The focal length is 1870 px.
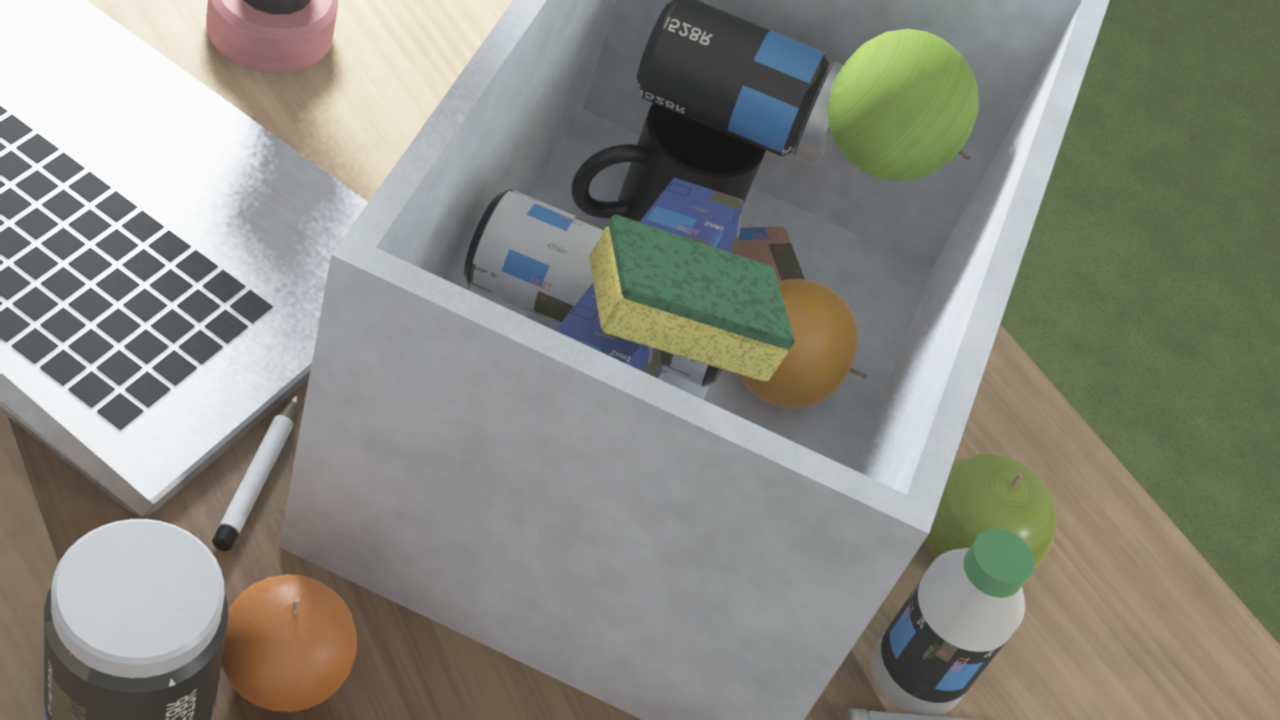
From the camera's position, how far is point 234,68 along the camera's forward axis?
109.9 cm

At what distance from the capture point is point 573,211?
1090mm

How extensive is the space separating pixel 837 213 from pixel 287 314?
1.130ft

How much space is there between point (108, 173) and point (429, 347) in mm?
335

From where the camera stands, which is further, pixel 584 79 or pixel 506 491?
pixel 584 79

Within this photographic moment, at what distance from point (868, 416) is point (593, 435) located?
0.322m

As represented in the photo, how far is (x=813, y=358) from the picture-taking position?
38.84 inches

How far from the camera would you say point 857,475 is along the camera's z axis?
0.739 meters

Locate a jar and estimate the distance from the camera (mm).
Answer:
[134,626], 745 mm

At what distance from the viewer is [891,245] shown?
1.131 meters

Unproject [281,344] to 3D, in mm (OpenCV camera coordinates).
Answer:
(-186, -8, 969)

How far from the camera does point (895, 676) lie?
3.047ft

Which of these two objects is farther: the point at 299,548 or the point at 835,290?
the point at 835,290

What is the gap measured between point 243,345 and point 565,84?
0.753 feet

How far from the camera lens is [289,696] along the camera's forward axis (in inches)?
32.47

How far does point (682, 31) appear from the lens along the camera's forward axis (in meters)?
0.995

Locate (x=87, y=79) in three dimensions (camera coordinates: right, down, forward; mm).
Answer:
(-310, -157, 1048)
